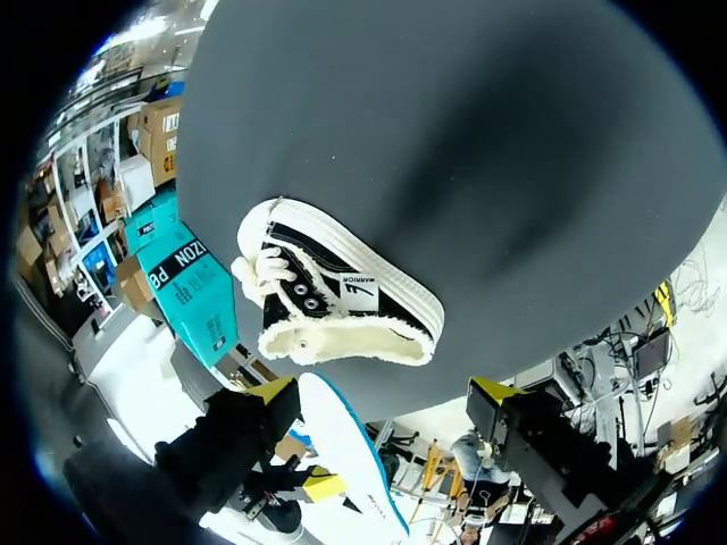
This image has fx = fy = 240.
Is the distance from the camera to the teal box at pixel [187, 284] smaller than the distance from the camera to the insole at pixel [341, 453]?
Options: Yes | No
No
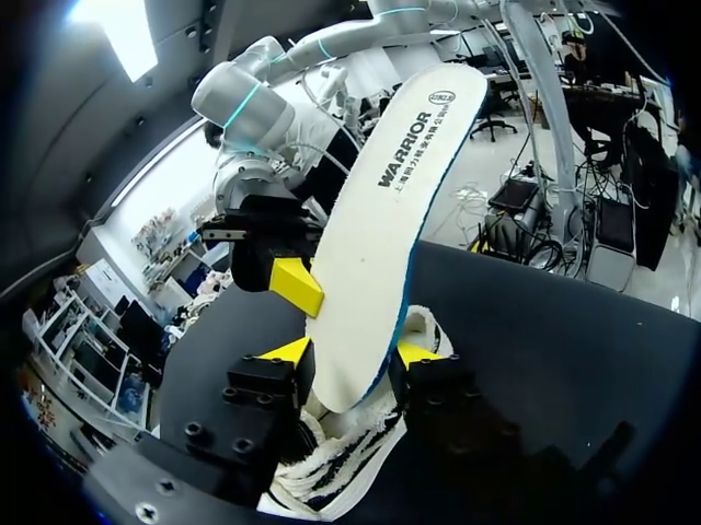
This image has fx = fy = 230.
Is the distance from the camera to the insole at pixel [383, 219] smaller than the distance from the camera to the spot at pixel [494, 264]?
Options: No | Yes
Yes
